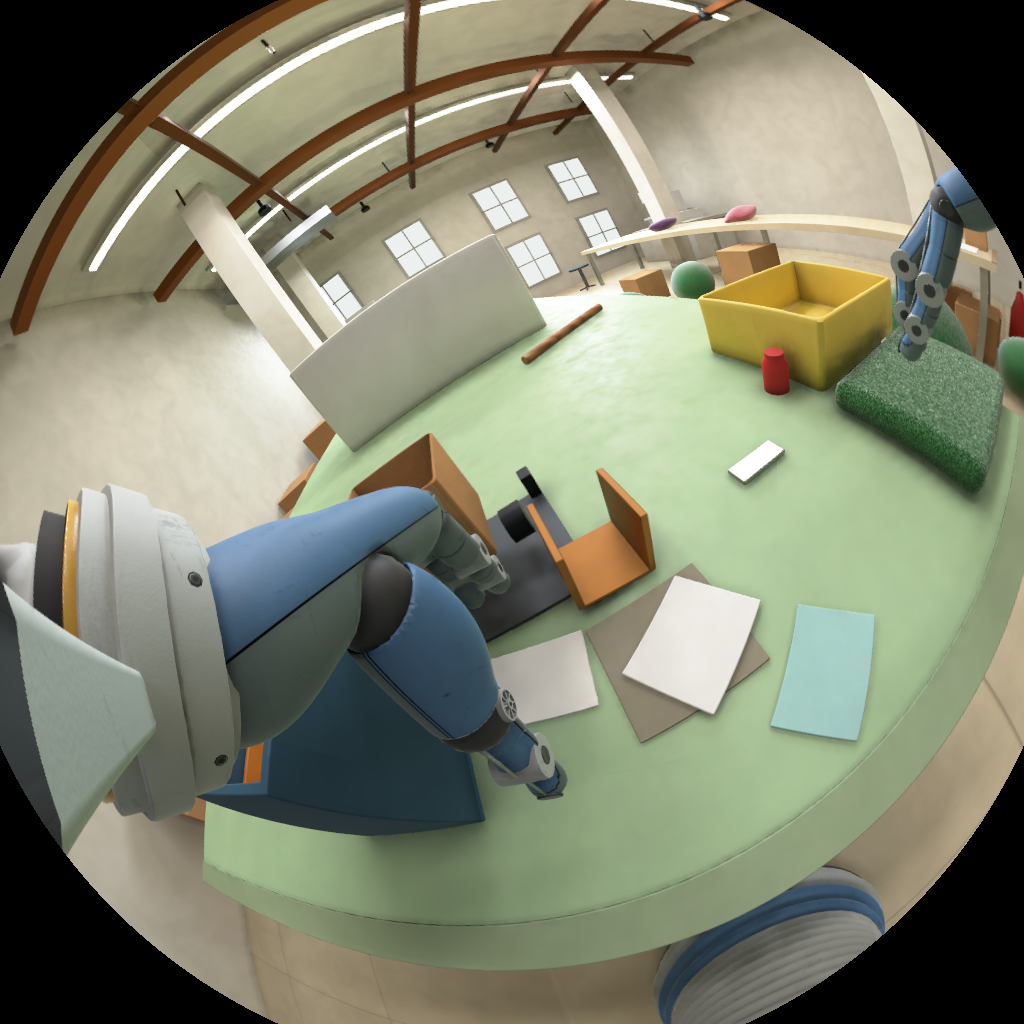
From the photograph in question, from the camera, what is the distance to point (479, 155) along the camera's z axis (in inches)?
177.82

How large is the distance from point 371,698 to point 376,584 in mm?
200

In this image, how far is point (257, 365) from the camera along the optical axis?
166.13 inches

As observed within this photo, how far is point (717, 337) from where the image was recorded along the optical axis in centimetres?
54.7

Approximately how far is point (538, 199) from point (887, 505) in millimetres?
8861

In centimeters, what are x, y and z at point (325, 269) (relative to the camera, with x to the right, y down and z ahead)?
(-406.7, -528.9, 527.8)

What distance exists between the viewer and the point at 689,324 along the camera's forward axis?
74.7cm

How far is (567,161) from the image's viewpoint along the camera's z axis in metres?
4.844

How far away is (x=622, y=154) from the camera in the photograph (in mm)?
3079

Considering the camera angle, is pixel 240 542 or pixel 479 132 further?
pixel 479 132

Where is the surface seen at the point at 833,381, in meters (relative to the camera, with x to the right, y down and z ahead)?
(0.536, -0.218, 0.353)

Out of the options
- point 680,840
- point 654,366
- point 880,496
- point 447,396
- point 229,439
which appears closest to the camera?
point 680,840

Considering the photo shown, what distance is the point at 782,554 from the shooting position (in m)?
0.278

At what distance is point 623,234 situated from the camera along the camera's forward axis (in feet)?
20.396

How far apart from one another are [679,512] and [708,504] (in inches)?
1.55

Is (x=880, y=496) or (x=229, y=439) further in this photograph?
(x=229, y=439)

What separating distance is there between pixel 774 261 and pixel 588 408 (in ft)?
11.916

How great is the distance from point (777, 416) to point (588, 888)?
627 millimetres

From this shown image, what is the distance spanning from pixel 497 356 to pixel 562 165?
27.318 ft

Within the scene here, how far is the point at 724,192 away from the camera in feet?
11.235

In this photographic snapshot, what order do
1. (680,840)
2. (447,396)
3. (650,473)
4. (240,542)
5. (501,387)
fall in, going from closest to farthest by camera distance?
1. (240,542)
2. (680,840)
3. (650,473)
4. (501,387)
5. (447,396)

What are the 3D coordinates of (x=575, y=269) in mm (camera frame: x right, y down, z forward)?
(1233, -4707, 5343)

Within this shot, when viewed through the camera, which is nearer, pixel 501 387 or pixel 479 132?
pixel 501 387
